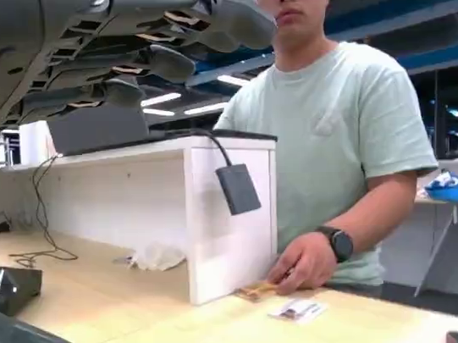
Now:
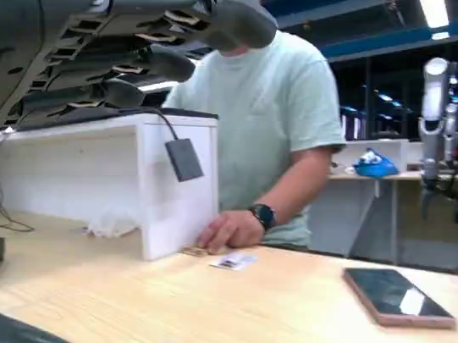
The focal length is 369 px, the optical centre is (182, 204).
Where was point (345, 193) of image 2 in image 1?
[417, 219]
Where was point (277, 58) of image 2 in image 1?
[345, 71]
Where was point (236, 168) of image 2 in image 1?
[298, 198]
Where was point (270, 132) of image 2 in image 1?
[338, 155]
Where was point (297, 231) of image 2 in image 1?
[369, 268]
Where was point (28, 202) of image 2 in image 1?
[76, 227]
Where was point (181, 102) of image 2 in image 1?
[234, 122]
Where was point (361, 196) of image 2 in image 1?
[435, 223]
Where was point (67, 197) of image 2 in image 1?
[113, 223]
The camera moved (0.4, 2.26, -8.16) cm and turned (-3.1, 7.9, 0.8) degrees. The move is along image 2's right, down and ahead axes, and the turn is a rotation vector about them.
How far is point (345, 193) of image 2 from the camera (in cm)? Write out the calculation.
Match in image 1: (417, 219)
Lens distortion: small
Corrected for the turn = (417, 219) rotated by (3.1, -7.9, -0.8) degrees = (351, 196)
Shift in x = 351 − 345 = 6 px, too small to triangulate
Estimated depth ≈ 285.5 cm
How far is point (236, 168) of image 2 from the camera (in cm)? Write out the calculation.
Match in image 1: (298, 198)
Lens distortion: small
Corrected for the turn = (298, 198) rotated by (3.1, -7.9, -0.8) degrees = (244, 177)
Shift in y = 177 − 168 = 9 px, too small to triangulate
Estimated depth ≈ 90.9 cm
